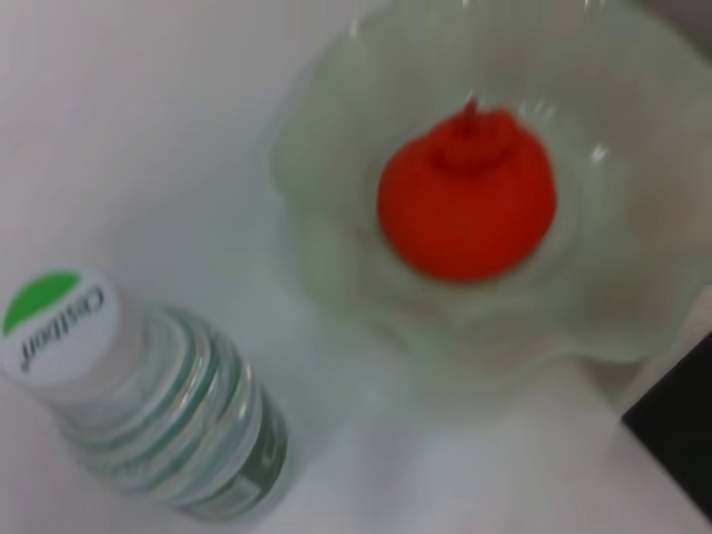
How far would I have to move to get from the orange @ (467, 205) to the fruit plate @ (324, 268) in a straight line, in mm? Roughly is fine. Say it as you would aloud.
seventy-two millimetres

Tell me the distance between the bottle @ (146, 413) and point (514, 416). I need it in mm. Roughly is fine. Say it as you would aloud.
one hundred eighty-six millimetres

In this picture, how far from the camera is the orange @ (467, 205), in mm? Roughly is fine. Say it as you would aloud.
three hundred ten millimetres

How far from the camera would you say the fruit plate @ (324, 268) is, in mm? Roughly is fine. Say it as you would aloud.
three hundred eight millimetres

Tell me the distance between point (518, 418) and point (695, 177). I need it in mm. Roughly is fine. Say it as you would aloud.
one hundred forty-one millimetres

